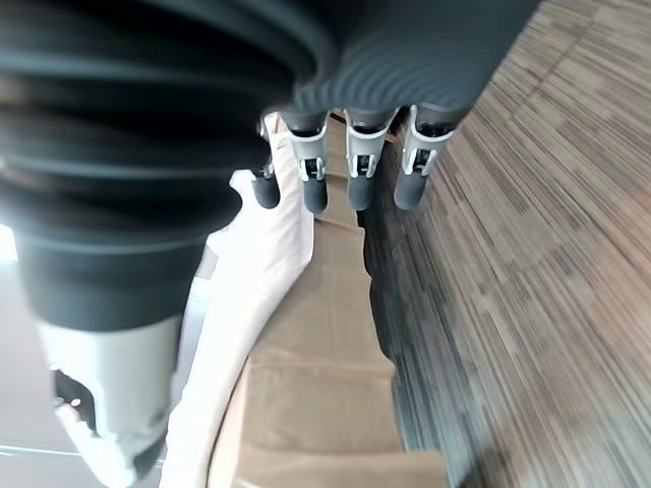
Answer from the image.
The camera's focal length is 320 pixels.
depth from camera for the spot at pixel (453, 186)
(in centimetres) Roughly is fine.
roughly 103 cm
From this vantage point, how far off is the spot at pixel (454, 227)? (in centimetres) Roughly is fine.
roughly 98 cm
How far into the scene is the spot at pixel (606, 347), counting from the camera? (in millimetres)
roughly 567 mm
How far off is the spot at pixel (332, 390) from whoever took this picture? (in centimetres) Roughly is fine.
roughly 65 cm
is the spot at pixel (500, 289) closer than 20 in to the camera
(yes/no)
no
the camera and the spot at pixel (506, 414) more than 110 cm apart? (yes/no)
no
